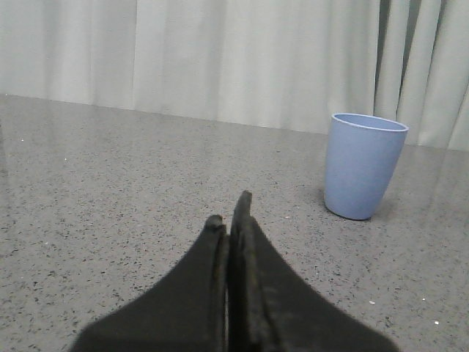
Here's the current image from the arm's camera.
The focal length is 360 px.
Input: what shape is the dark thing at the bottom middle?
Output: tapers to a point at the top
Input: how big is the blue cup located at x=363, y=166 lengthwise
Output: around 122 millimeters
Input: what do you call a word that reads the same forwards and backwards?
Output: a palindrome
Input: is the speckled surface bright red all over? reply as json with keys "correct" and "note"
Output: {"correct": false, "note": "the speckled surface is grey, not bright red"}
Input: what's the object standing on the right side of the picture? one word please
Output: cup
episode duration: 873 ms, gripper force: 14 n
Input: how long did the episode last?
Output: the episode lasted 873 ms.
